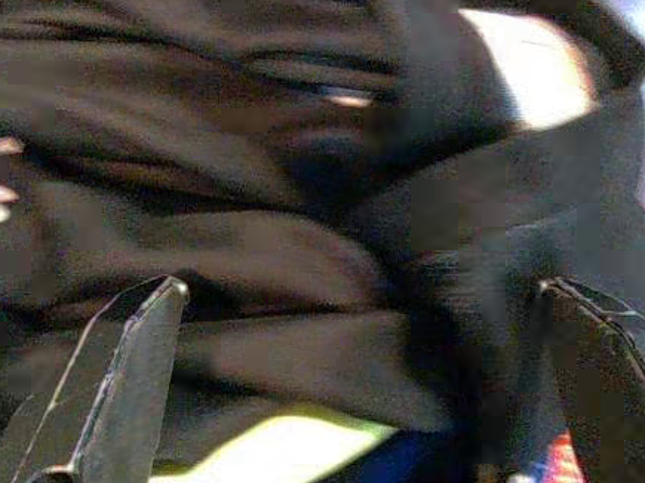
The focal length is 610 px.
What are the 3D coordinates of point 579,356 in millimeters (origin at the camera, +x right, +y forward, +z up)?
(40, 96, -18)

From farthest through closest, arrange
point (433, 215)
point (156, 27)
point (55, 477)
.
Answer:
point (156, 27) → point (433, 215) → point (55, 477)

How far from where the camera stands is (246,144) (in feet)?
0.48

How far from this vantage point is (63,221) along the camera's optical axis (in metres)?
0.14

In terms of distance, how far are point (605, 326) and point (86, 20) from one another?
0.480ft

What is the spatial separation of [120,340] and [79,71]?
96mm

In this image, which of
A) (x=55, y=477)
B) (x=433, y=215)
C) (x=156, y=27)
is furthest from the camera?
(x=156, y=27)

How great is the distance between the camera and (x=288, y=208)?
140 millimetres

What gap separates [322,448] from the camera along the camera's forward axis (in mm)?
123

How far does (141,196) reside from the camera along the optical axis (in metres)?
0.15

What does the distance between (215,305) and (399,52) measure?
0.06 meters

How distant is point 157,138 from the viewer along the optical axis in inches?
5.89

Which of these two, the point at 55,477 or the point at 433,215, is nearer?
the point at 55,477

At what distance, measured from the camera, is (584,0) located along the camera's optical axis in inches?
5.66

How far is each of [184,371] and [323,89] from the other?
0.07 meters

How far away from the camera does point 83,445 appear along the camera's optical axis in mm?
68

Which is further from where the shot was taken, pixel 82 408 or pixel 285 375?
pixel 285 375

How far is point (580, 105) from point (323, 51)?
0.06 metres

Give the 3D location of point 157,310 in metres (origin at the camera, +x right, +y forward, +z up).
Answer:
(-0.026, 0.095, -0.011)

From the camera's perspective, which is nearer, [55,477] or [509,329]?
[55,477]

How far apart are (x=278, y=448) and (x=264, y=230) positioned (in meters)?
0.05

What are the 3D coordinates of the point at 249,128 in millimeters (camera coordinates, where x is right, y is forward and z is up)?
(-18, 147, 28)

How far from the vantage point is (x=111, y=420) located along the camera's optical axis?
75mm
